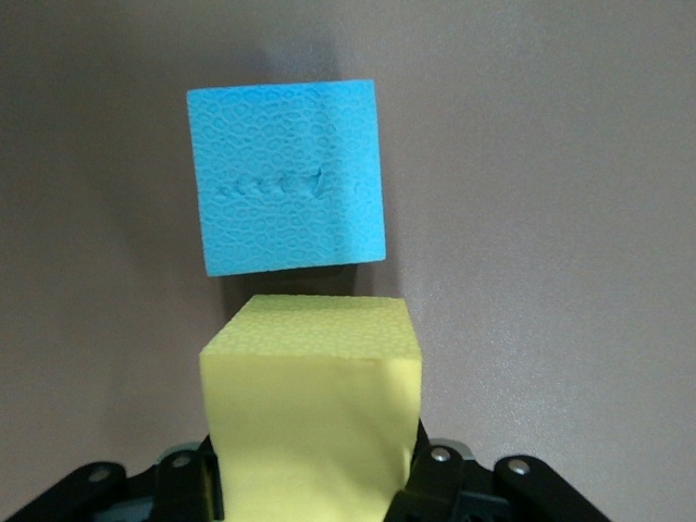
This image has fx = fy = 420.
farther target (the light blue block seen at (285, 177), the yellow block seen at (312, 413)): The light blue block.
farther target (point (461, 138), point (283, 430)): Point (461, 138).
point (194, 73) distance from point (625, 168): 7.9 inches.
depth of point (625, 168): 7.4 inches.
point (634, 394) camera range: 7.8 inches.
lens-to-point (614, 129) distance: 7.4 inches.
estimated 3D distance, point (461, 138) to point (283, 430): 5.8 inches.
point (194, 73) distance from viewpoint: 7.6 inches.
